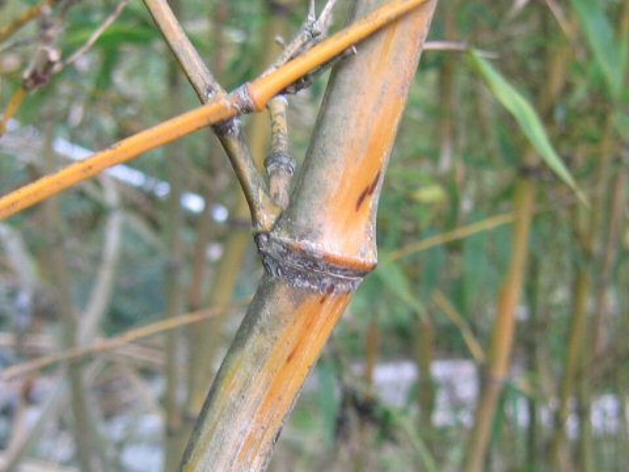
what depth is the spot at pixel (400,30) at
Report lengths in cm.
39.2 cm
checking depth order, the swollen node joint near (307,266) or the green bamboo leaf near (523,118) nearer the camera?
the swollen node joint
How far is the swollen node joint near (307,266) away from the spot at pixel (400,30) in cm?
7.1 cm
